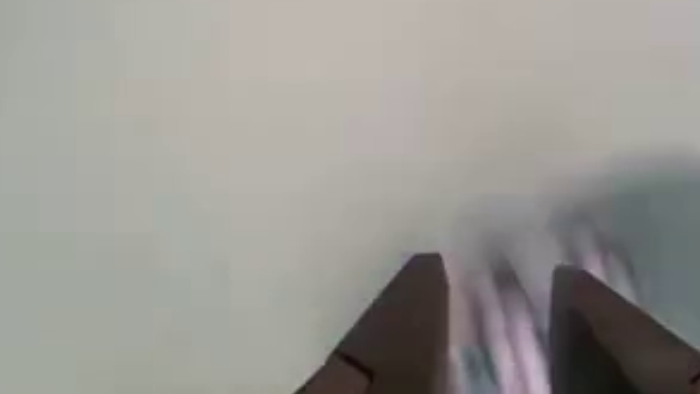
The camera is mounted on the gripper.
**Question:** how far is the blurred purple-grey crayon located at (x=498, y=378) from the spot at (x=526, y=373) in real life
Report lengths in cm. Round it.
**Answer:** ~1 cm

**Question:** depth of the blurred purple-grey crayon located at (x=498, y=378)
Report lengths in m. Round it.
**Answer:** ~0.23 m

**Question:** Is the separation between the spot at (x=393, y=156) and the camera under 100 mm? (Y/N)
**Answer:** N

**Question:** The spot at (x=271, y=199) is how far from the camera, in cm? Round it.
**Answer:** ~23 cm

